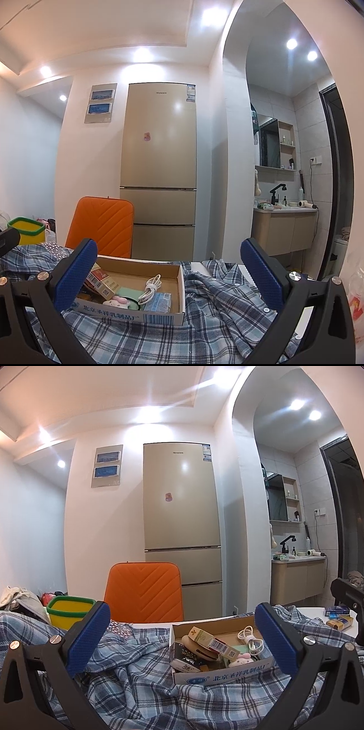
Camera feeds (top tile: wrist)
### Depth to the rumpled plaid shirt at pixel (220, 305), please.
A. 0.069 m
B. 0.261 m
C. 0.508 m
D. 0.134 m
B.

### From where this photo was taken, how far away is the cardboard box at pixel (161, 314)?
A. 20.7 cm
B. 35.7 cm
A.

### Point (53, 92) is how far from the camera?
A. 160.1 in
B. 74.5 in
B.

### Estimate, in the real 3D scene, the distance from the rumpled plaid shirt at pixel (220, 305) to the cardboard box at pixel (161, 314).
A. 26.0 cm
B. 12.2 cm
B.

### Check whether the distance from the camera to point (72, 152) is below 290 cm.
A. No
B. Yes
B.

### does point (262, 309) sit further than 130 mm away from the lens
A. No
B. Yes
B.

